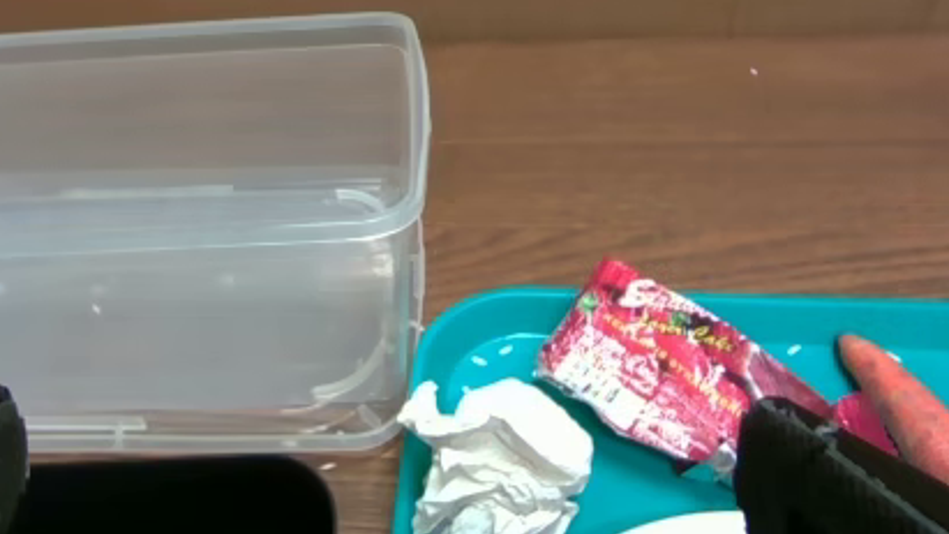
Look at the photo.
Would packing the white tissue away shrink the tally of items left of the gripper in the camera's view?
No.
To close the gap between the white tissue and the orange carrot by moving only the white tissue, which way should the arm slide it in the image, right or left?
Right.
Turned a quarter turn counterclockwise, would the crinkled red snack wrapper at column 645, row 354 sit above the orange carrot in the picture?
No.
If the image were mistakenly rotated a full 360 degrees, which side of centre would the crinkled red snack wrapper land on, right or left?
Right.
